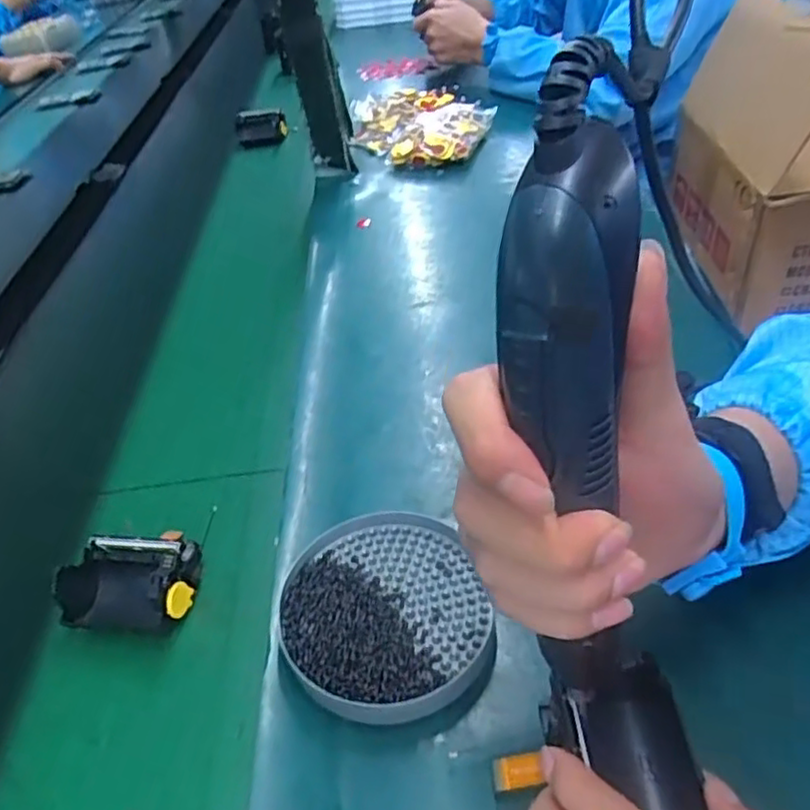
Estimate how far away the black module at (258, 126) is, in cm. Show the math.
Edges: (235, 129), (288, 129)
Real size ≈ 7.7 cm
Size in the image = 288 - 235 = 53 px
Focal length ≈ 670 px
Depth = focal length · real size / size in the image = 670 · 7.7 / 53 = 97.3 cm
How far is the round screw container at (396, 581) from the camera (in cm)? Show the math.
Edges: (278, 618), (494, 618)
Real size ≈ 11.6 cm
Size in the image = 494 - 278 = 216 px
Depth = focal length · real size / size in the image = 670 · 11.6 / 216 = 36.0 cm
